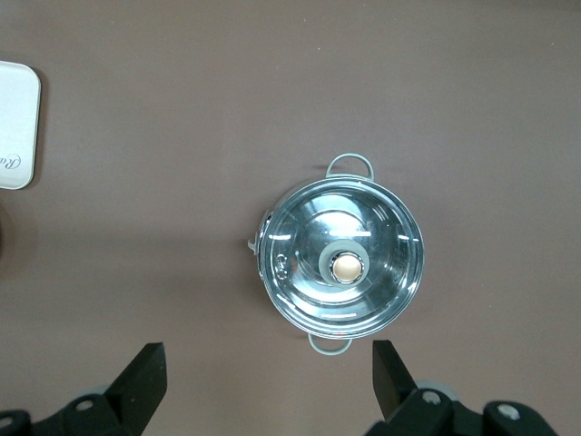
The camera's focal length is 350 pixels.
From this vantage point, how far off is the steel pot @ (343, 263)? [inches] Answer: 18.4
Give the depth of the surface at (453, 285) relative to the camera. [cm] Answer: 65.3
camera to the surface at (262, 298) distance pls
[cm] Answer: 65.6
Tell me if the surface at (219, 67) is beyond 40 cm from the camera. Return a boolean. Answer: true
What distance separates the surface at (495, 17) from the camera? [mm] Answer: 613
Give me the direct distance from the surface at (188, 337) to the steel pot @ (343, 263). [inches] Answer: 14.5
